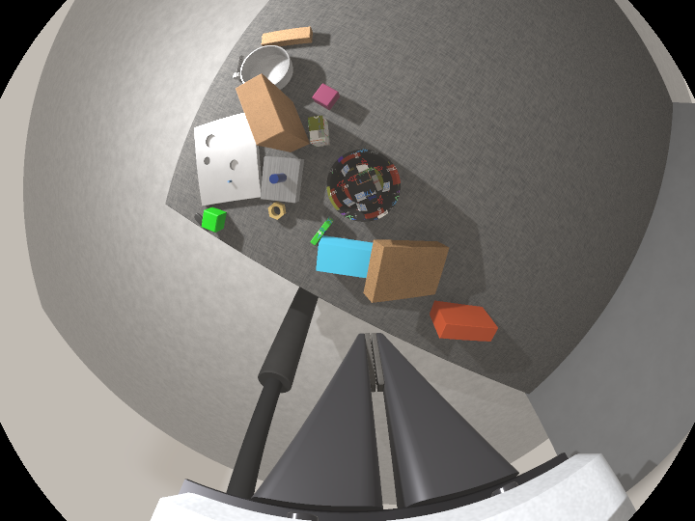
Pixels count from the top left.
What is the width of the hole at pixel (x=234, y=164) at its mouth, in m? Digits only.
0.018

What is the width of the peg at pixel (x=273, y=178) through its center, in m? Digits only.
0.014

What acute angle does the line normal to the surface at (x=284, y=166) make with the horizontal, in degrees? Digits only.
90

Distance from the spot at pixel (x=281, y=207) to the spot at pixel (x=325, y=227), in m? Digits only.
0.080

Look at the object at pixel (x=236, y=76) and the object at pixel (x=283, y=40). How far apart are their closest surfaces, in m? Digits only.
0.037

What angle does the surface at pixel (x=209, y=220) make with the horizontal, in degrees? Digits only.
0

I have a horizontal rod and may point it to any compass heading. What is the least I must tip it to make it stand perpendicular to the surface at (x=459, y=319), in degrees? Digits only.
1

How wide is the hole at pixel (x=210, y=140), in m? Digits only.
0.024

